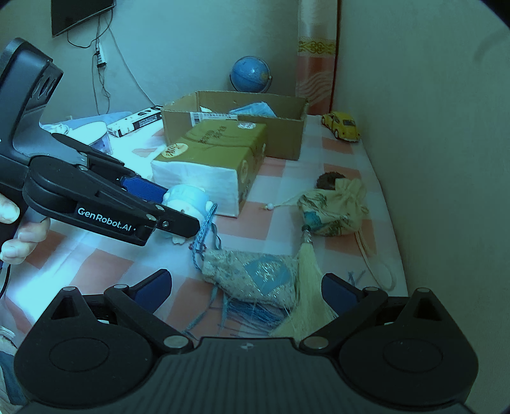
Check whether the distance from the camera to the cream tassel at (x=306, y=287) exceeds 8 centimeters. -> yep
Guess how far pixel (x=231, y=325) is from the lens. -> approx. 15.9 centimeters
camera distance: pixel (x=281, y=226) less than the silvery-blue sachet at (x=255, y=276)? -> nope
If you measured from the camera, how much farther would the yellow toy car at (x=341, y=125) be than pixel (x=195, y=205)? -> approx. 19.6 centimeters
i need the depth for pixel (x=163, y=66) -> approx. 120.3 centimeters
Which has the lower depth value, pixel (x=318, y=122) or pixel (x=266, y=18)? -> pixel (x=318, y=122)
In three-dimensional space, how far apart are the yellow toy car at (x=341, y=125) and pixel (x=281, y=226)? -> approx. 28.4 centimeters
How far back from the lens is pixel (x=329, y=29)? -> approx. 63.5 centimeters
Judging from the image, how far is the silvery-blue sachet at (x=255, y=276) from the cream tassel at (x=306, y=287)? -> approx. 3.9 centimeters
